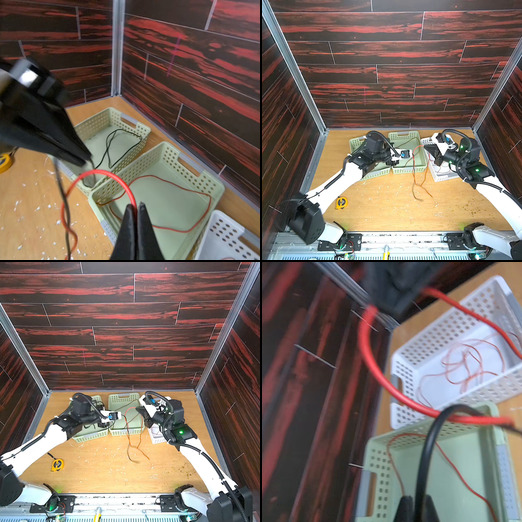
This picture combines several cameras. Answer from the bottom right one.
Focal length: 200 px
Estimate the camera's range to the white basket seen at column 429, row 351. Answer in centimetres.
Close to 51.0 centimetres.
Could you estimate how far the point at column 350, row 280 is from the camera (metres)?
Somewhere near 0.683 metres.
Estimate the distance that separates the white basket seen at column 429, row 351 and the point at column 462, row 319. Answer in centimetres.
Best guess: 11.0 centimetres.
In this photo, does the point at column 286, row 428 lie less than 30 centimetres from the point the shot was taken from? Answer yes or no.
no
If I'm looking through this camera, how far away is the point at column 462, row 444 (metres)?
It's roughly 0.369 metres from the lens.
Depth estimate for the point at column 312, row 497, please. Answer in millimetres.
I'd estimate 476 millimetres.
